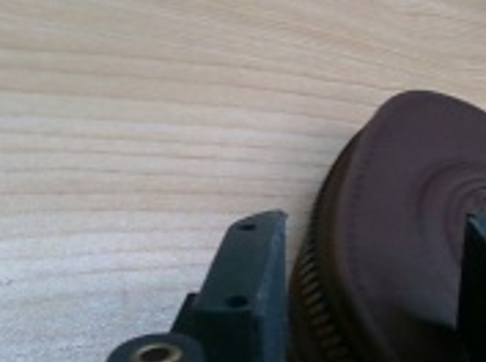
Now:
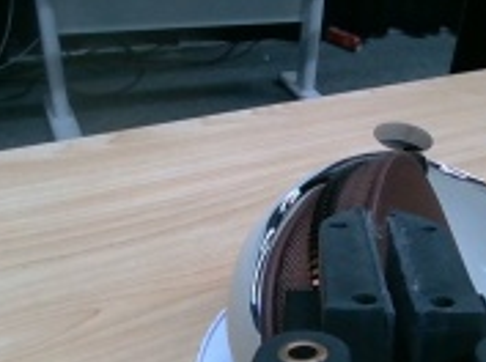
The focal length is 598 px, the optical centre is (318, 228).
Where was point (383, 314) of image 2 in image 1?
on the gripper
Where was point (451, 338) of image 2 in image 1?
on the gripper
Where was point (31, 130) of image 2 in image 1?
out of view
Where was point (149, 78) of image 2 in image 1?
out of view
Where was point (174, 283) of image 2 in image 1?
out of view
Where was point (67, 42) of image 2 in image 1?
out of view
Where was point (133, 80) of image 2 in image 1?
out of view
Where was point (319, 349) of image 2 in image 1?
on the gripper
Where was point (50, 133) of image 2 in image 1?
out of view
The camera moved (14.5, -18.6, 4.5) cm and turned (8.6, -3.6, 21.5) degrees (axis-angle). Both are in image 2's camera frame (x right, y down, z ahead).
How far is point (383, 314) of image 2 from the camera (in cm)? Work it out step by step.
Match in image 1: it moves with the camera, so can't triangulate
Depth by eye ≈ 7.9 cm
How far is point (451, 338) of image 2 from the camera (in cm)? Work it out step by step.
Match in image 1: it moves with the camera, so can't triangulate
Depth by eye ≈ 7.8 cm
